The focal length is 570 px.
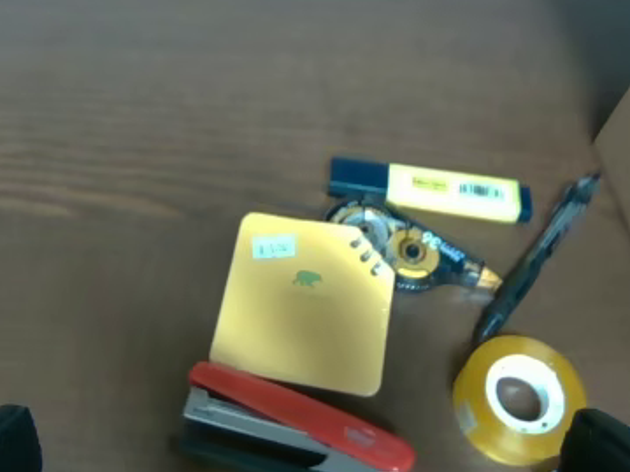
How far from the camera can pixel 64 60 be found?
381mm

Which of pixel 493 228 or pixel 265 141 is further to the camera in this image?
pixel 265 141

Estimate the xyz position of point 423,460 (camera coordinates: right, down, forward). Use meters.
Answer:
(0.048, 0.100, 0.255)

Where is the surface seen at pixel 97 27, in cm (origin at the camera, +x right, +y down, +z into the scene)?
(-15.6, -15.0, 40.2)

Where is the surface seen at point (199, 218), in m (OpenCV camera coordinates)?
(-0.065, -0.010, 0.317)

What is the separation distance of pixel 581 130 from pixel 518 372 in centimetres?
18.7

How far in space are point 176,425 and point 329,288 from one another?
0.308 ft

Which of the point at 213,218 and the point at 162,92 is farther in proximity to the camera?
the point at 162,92

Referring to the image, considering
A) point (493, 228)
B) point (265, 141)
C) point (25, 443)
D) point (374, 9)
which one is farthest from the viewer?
point (374, 9)

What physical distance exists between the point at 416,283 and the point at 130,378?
0.486 ft

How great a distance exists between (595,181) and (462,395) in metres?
0.166

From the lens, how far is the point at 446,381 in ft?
0.905

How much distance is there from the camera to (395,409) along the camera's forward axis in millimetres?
267

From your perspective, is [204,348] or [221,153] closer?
[204,348]

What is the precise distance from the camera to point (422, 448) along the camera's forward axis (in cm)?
25.8

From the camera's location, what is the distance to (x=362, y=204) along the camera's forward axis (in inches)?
12.29

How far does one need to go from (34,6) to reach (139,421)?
0.323 m

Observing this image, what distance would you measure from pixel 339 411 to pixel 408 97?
221 mm

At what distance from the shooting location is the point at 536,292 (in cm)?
30.6

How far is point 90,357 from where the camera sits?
0.270 metres

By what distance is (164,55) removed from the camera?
1.275 feet

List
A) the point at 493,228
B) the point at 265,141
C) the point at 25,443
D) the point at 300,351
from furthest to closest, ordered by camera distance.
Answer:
the point at 265,141, the point at 493,228, the point at 300,351, the point at 25,443

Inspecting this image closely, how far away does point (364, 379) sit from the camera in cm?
25.7
